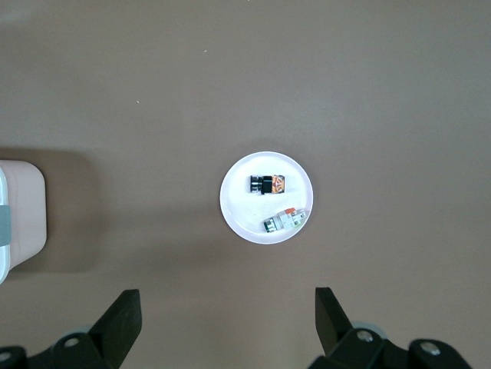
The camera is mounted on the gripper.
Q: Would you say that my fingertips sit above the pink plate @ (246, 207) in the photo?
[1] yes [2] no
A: 2
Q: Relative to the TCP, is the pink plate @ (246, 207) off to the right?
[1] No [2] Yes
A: 2
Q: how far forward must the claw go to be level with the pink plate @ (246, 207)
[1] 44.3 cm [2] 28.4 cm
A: 1
